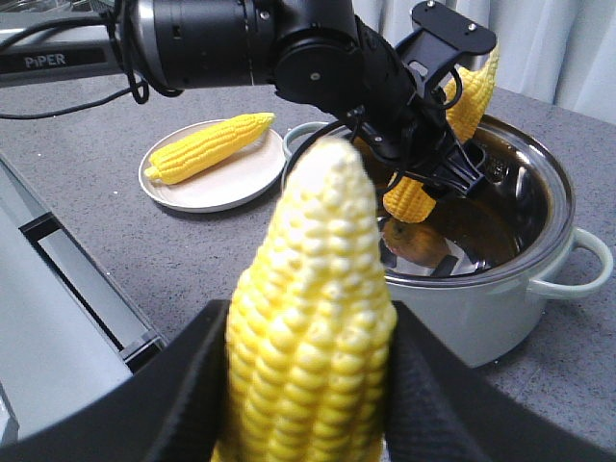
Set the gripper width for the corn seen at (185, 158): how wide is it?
47 millimeters.

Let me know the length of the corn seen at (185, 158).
190 millimeters.

